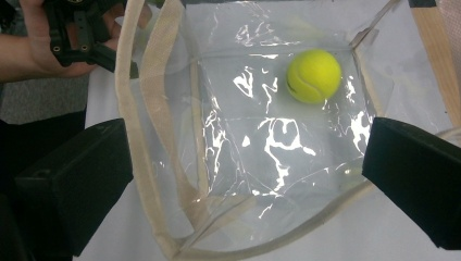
i need the depth for the yellow-green tennis ball
Measure in millimetres. Reply in plain English.
269 mm.
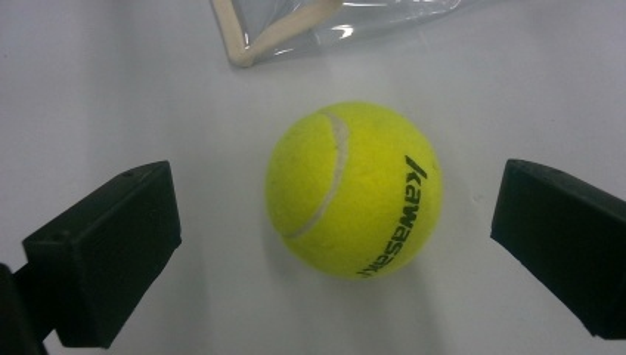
i need the depth for the tennis ball
Measure in millimetres. Reply in plain English.
95 mm.
